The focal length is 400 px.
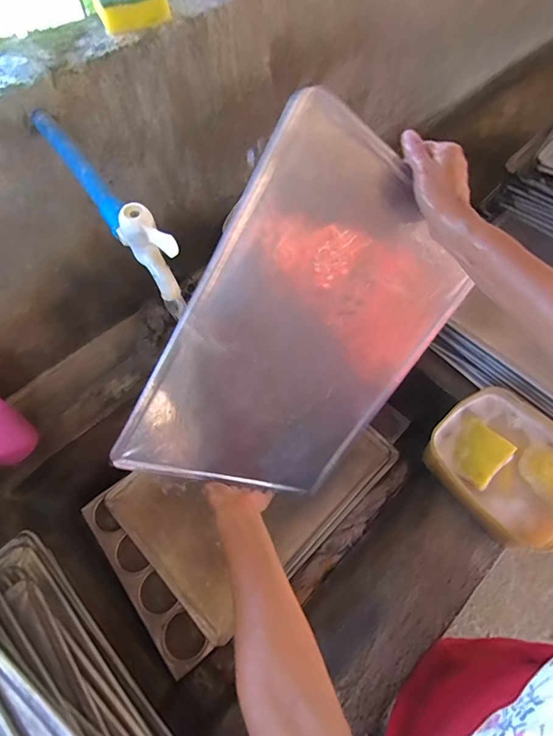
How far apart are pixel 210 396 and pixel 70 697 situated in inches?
13.60

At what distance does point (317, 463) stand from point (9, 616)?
0.44 m

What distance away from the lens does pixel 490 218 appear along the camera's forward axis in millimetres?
846

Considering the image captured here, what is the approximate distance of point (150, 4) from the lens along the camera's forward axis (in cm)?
46.2

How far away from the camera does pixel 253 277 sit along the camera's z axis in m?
0.42

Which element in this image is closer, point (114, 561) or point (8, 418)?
point (8, 418)

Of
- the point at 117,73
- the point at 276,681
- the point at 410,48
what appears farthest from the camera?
the point at 410,48

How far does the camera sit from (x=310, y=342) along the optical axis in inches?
20.47

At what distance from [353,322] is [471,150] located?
878 mm

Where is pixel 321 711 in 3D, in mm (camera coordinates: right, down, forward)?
(34, 261, 306)

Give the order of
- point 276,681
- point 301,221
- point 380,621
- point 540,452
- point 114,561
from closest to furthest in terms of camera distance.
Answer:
point 276,681, point 301,221, point 380,621, point 540,452, point 114,561

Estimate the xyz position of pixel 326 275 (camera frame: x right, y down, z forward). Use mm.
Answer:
(58, -108, 470)

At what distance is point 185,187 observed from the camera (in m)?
0.65

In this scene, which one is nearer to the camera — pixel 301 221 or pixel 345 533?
pixel 301 221

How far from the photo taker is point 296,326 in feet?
1.62

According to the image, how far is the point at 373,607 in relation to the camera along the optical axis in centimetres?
53.0

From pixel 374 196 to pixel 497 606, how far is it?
1.26 m

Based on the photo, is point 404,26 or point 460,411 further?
point 404,26

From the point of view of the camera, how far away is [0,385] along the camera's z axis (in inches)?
26.35

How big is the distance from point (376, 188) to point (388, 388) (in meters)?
0.30

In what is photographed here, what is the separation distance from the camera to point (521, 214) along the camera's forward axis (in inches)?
31.49

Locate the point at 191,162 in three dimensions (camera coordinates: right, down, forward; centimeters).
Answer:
(-13.3, -32.2, 63.2)

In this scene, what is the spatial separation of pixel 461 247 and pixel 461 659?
57.0 cm
